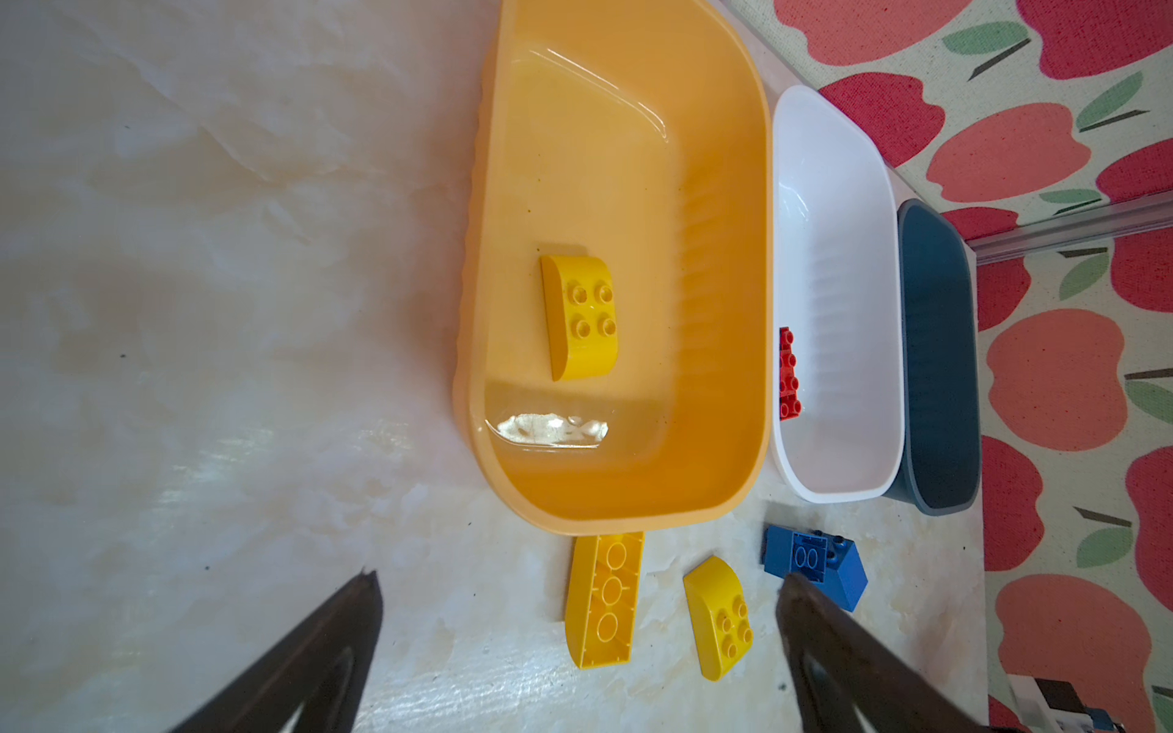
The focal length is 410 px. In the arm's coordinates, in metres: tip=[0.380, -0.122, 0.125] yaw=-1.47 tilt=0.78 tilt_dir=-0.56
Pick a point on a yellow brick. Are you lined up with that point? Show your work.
Yellow brick: at (576, 278)
Spot straight below the gripper: (445, 503)
Gap right in the image ≈ 0.056 m
Gap up in the image ≈ 0.103 m
Image right, in the arm's axes = (cos(yaw), sin(yaw)) = (cos(-1.47), sin(-1.47)) = (0.101, -0.995)
Image up, in the arm's axes = (-sin(yaw), cos(yaw)) = (0.995, 0.101)
Move = gap right · image right + gap up · image up = 0.056 · (0.101, -0.995) + 0.103 · (0.995, 0.101) = (0.108, -0.045) m
Goal = tip + move = (0.380, -0.122) + (0.108, -0.045) = (0.488, -0.167) m
Distance to move = √(0.108² + (-0.045)²) = 0.117 m
Lined up (within 0.02 m)? 0.117 ≥ 0.02, so no
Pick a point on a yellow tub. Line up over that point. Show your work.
Yellow tub: at (621, 171)
Spot straight below the gripper: (445, 503)
Gap right in the image ≈ 0.098 m
Gap up in the image ≈ 0.178 m
Image right, in the arm's axes = (cos(yaw), sin(yaw)) = (cos(-1.47), sin(-1.47)) = (0.101, -0.995)
Image up, in the arm's axes = (-sin(yaw), cos(yaw)) = (0.995, 0.101)
Move = gap right · image right + gap up · image up = 0.098 · (0.101, -0.995) + 0.178 · (0.995, 0.101) = (0.187, -0.080) m
Goal = tip + move = (0.380, -0.122) + (0.187, -0.080) = (0.567, -0.202) m
Distance to move = √(0.187² + (-0.080)²) = 0.203 m
Already lined up (within 0.02 m)? 0.203 ≥ 0.02, so no
